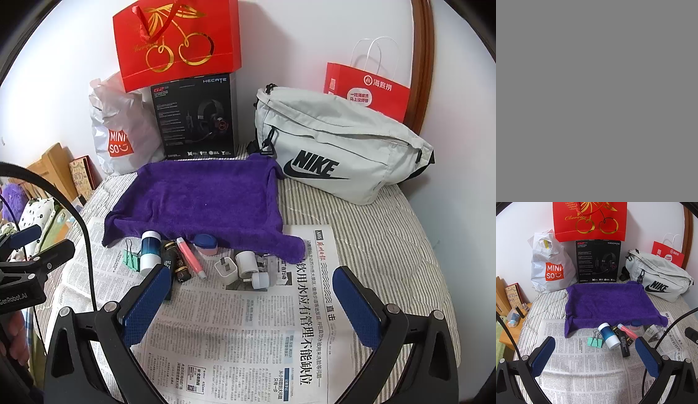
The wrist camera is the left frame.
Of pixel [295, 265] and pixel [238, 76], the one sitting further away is pixel [238, 76].
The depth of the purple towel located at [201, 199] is 15.2 inches.
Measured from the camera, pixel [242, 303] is 9.5 inches away.
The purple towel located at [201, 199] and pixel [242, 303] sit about 8.9 inches from each other.
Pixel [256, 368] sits 6.9 inches from the camera.
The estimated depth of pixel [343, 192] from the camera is 14.5 inches.
